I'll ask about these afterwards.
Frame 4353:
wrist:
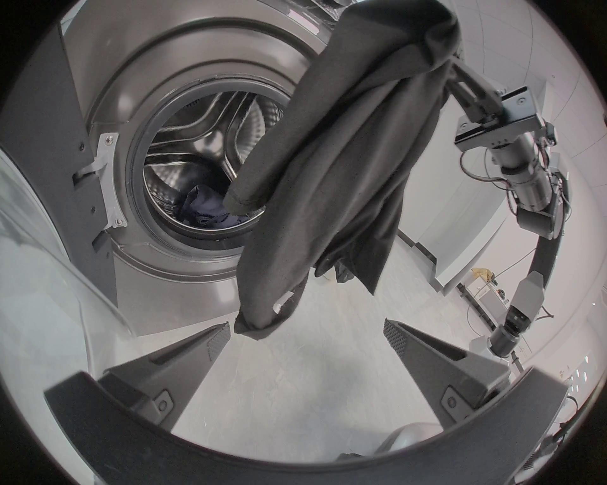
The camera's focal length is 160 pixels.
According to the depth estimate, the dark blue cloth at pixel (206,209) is 0.382 m from the camera.
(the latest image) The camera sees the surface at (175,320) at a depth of 0.359 m.
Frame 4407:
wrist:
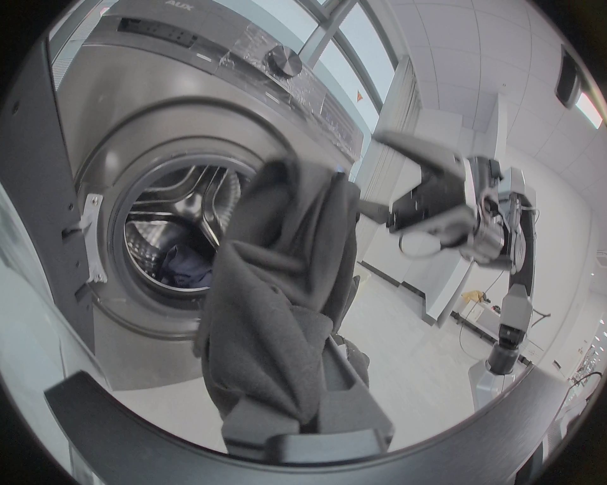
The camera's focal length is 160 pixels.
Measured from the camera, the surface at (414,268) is 2.136 m away.
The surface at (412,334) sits 1.097 m from the camera.
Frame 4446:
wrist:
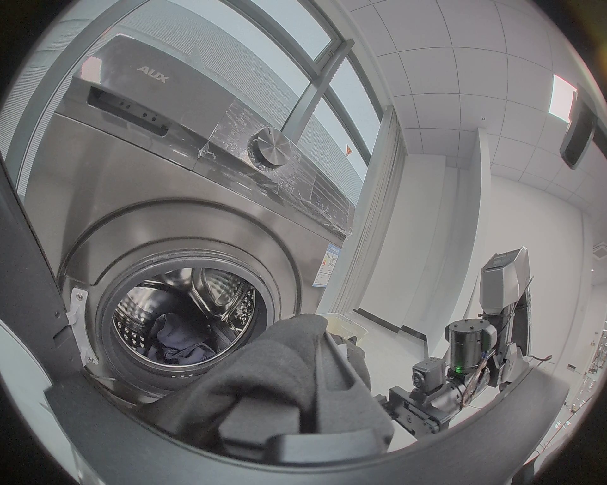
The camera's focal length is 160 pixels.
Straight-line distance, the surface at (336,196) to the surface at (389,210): 2.261 m.
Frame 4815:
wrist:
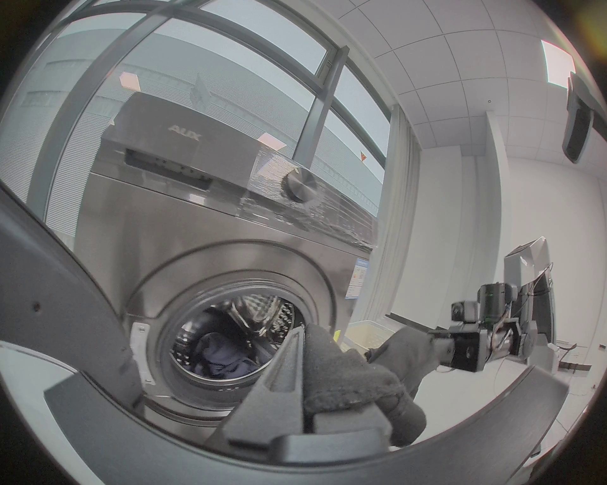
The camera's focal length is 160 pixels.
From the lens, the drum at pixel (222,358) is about 0.376 m away.
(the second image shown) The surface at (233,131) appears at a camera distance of 0.203 m.
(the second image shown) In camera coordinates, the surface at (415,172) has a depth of 2.013 m.
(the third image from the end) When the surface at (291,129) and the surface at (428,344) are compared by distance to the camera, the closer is the surface at (291,129).
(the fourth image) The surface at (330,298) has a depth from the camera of 0.375 m.
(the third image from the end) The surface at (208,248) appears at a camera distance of 0.537 m.
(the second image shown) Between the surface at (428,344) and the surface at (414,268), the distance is 1.357 m.
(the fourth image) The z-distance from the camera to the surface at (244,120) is 0.859 m.
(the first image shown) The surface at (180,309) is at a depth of 0.343 m.
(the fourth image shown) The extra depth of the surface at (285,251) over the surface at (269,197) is 0.051 m.
